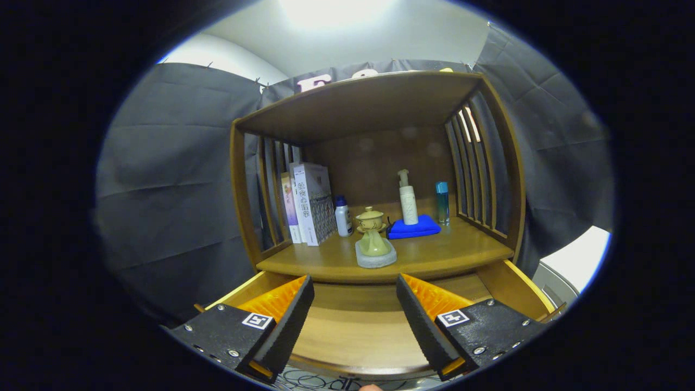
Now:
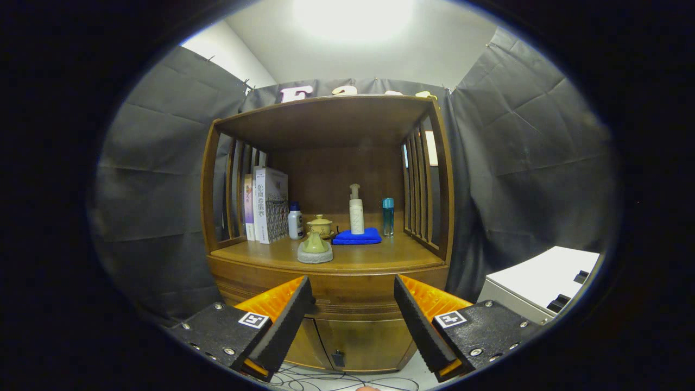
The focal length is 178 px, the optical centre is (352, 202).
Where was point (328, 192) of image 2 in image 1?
[373, 181]
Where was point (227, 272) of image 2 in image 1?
hidden
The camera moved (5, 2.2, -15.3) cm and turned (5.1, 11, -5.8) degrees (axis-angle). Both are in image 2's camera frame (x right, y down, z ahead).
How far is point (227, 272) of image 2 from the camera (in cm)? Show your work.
Match in image 1: hidden, so can't triangulate
Depth by eye: about 30.6 cm
